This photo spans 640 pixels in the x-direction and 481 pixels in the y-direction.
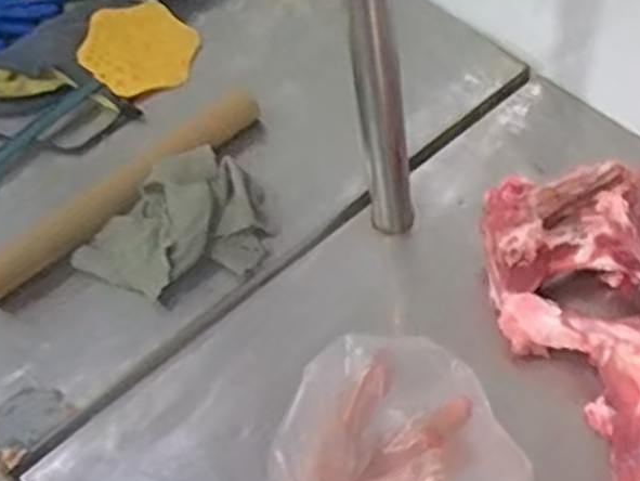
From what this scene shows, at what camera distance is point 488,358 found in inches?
35.77

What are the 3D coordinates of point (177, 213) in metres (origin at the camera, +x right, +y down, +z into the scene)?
(-0.169, -0.030, 1.056)

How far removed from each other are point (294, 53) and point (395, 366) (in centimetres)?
89.6

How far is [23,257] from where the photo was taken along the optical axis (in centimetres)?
103.2

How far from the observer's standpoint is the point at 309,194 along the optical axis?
3.907 ft

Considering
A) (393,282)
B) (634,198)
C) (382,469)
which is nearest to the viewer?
(382,469)

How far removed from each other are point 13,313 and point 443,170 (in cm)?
56.6

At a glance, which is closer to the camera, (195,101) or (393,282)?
(393,282)

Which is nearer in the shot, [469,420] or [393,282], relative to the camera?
[469,420]

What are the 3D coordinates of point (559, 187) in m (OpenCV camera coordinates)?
(0.277, -0.061, 0.989)

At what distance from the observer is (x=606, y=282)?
3.125 feet

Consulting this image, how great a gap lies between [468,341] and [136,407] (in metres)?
0.37

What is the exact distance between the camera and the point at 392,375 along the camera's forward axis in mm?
503

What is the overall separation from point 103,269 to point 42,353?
12.2cm

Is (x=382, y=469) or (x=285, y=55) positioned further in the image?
(x=285, y=55)

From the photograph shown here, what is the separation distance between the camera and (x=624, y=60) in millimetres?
1070

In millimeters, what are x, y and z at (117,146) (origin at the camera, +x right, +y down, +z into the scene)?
(-275, -126, 1226)

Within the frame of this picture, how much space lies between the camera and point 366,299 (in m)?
1.01

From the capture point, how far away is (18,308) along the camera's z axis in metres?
1.05

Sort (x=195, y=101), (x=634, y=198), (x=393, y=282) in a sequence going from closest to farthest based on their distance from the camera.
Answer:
(x=634, y=198), (x=393, y=282), (x=195, y=101)

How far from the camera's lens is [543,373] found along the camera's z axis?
0.89m

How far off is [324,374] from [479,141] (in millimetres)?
736

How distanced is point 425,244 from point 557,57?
33.9 centimetres
